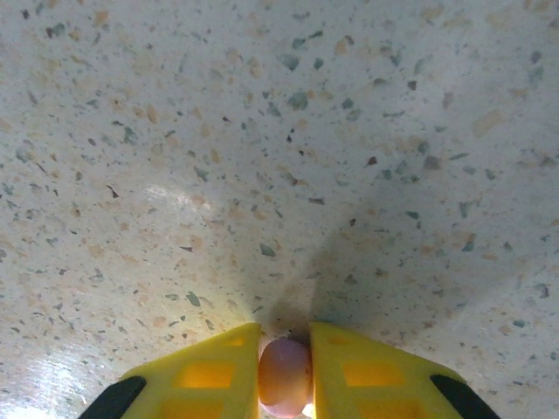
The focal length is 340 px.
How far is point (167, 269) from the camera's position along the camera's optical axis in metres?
0.088

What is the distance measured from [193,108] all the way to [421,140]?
45mm

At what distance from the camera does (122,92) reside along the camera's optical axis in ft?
0.224

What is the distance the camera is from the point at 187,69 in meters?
0.065

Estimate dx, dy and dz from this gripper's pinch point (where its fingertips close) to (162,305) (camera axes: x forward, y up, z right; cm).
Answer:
(0.1, 0.9, -3.4)

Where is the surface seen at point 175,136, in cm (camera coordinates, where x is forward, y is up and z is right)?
(7.1, 1.6, -2.2)

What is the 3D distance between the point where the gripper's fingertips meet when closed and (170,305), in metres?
0.033

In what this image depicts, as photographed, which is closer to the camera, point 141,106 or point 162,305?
point 141,106

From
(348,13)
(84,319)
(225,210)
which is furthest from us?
(84,319)

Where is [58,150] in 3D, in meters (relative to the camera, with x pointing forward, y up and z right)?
(0.076, 0.014, -0.050)

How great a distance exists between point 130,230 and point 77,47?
4.1 cm

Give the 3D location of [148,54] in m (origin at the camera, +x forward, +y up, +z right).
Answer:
(0.065, 0.030, -0.025)

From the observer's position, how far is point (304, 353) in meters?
0.089

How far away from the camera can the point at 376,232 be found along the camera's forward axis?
76 millimetres

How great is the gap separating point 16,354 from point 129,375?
79 millimetres

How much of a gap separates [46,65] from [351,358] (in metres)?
0.086

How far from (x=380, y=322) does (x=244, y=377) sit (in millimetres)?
41

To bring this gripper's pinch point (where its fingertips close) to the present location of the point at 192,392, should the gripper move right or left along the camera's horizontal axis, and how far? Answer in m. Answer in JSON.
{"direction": "left", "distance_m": 0.016}

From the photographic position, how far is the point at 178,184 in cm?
7.6

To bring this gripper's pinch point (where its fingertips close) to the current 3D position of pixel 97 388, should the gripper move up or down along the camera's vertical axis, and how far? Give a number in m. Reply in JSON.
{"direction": "down", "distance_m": 0.026}

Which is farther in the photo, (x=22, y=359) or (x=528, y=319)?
(x=22, y=359)

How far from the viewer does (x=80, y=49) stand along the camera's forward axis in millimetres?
66

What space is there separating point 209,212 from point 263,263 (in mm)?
18

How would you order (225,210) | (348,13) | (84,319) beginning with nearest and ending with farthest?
(348,13)
(225,210)
(84,319)

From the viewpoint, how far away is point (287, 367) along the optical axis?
0.085m

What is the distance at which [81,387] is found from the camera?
0.117m
